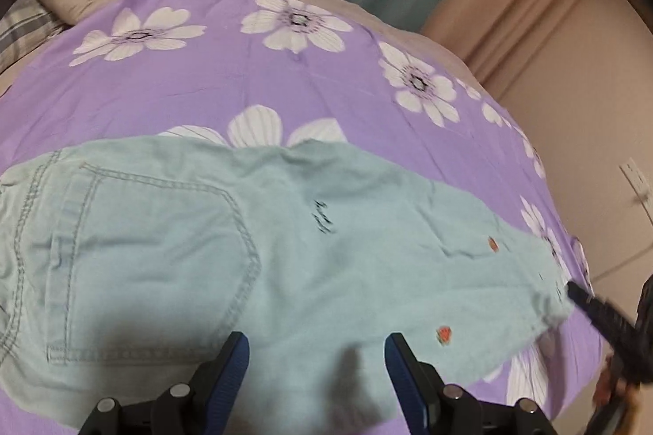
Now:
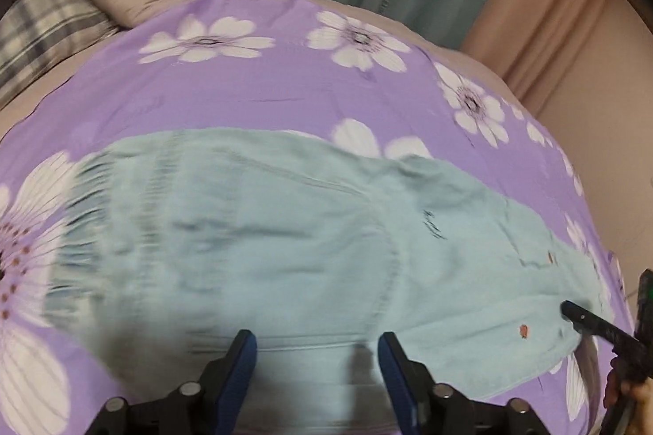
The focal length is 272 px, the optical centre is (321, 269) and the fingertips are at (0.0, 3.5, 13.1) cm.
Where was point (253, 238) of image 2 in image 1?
[101, 250]
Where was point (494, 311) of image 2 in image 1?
[394, 314]
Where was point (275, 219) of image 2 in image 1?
[124, 229]
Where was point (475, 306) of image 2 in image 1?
[363, 310]
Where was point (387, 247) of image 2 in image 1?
[242, 248]
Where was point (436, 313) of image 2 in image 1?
[303, 322]
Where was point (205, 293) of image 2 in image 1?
[56, 308]
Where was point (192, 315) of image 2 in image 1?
[48, 329]
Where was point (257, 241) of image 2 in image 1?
[106, 253]
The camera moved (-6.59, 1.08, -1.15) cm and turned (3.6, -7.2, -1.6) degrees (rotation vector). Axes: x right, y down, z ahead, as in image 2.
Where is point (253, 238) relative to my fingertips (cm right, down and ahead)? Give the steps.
Same point in image 1: (101, 250)
Lens distortion: too large to triangulate
Depth by eye ≈ 13.8 cm
Right of the camera = (x - centre x) × depth / focal length = (253 - 321) × 13.8 / 272 = -3.5 cm
Down from the camera = (y - centre y) × depth / focal length = (238 - 269) × 13.8 / 272 = -1.6 cm
Offset = (right, down, depth) - fingertips = (-3.5, -1.6, 13.8) - (0.0, 3.5, 13.1) = (-3.5, -5.1, 0.7) cm
Is that point where the fingertips would close? no
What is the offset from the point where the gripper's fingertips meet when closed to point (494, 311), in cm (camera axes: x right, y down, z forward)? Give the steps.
Same point in image 1: (394, 314)
Lens distortion: too large to triangulate
Depth by eye ≈ 18.5 cm
Right of the camera ≈ 13.9 cm
Down from the camera ≈ 3.4 cm
Offset = (right, down, depth) - fingertips = (13.9, 3.4, 18.5) - (0.0, 3.5, 13.1) = (13.9, -0.1, 5.4) cm
Is that point where the fingertips would close? no
